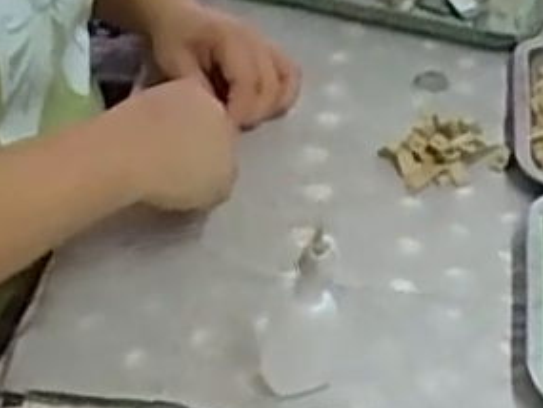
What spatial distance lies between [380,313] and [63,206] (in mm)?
198

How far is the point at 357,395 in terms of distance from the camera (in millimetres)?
678

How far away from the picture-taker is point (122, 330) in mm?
706

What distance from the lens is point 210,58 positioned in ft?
2.837

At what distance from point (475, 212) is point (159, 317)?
0.247 metres

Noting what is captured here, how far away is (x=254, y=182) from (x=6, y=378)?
0.227 m

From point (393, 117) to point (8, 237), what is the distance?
339 millimetres

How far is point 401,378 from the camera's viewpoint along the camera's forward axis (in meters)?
0.690

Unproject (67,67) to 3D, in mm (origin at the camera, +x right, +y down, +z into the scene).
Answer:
(-149, -101, 895)

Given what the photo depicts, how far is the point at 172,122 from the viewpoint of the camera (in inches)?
28.07

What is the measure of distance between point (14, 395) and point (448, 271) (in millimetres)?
285

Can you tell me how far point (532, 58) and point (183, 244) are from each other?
349mm

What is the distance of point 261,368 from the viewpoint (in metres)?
0.686

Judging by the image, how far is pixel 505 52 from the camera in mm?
966

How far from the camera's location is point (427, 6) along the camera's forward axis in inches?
39.93

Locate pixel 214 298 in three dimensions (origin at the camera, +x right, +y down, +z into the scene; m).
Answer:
(-0.034, 0.057, 0.741)

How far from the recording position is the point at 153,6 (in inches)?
37.54

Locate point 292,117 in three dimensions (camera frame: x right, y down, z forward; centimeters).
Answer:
(1.6, -6.4, 88.9)
